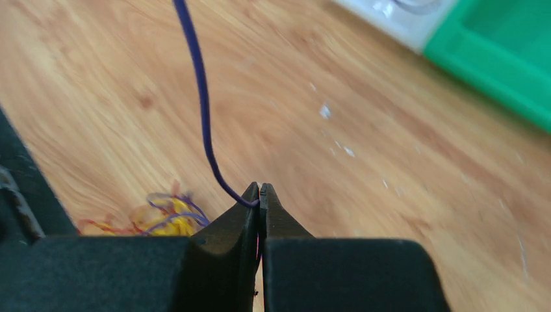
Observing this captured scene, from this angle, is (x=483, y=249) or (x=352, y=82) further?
(x=352, y=82)

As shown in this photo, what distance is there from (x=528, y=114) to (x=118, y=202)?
0.327 metres

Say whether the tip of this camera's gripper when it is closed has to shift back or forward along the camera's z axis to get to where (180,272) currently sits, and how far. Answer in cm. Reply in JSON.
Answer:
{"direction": "back", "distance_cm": 11.7}

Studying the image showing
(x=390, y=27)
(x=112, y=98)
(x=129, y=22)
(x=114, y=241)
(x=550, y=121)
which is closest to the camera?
(x=114, y=241)

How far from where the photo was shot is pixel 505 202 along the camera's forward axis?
20.5 centimetres

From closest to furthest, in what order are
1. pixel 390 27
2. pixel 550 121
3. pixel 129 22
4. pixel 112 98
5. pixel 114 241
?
pixel 114 241 → pixel 550 121 → pixel 390 27 → pixel 112 98 → pixel 129 22

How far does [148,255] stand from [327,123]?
0.224 metres

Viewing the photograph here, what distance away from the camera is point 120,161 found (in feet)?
0.838

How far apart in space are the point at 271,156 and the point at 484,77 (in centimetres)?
17.2

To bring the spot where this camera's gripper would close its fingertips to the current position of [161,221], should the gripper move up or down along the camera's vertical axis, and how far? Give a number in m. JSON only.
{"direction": "down", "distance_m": 0.036}

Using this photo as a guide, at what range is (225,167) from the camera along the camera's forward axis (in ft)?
0.792

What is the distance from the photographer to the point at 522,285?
7.37 inches

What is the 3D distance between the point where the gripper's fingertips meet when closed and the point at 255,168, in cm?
9.0

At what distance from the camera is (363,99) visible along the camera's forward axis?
247 millimetres

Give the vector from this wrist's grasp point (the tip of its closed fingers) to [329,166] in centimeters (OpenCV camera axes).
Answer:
(5.3, -1.0, 8.2)

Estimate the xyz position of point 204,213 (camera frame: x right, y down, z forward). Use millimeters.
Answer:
(-56, 49, 230)

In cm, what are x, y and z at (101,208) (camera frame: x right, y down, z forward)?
(-15.0, 4.8, 24.2)

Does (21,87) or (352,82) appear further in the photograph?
(21,87)

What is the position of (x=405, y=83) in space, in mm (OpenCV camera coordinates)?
(118, -63, 247)

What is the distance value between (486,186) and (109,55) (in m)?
0.375

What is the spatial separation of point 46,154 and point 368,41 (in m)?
0.330

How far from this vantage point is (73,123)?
0.276 metres

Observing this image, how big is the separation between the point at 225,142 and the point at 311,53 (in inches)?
4.73

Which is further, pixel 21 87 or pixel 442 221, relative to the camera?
pixel 21 87

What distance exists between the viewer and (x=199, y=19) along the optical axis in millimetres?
302

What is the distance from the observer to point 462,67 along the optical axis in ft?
0.687

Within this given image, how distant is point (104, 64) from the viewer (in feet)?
0.975
